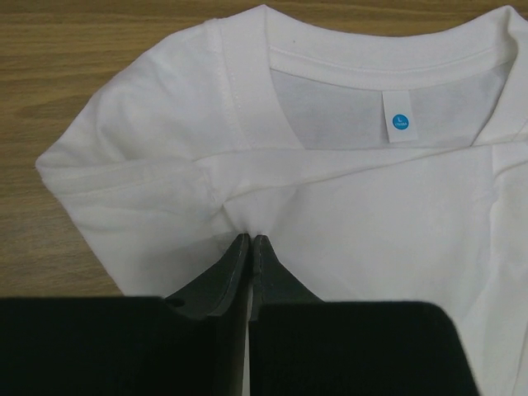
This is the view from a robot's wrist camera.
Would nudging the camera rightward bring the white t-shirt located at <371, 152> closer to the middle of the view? yes
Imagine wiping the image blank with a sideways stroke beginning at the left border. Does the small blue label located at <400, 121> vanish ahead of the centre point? no
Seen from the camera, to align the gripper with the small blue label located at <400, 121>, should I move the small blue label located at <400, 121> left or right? left
